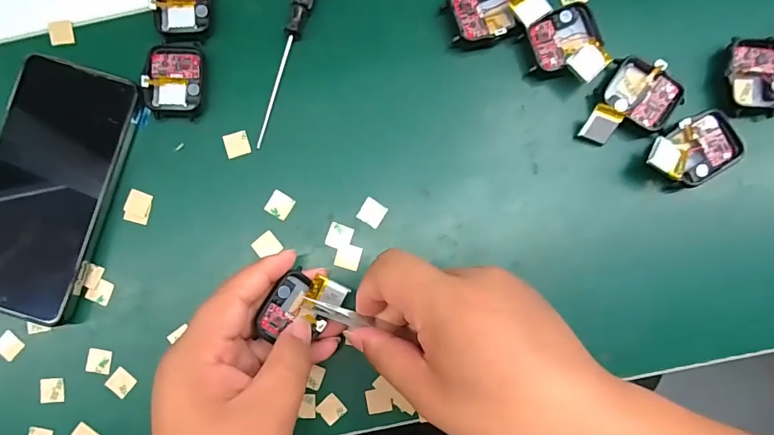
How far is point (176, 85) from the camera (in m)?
0.276
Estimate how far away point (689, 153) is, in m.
0.259
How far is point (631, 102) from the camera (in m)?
0.266
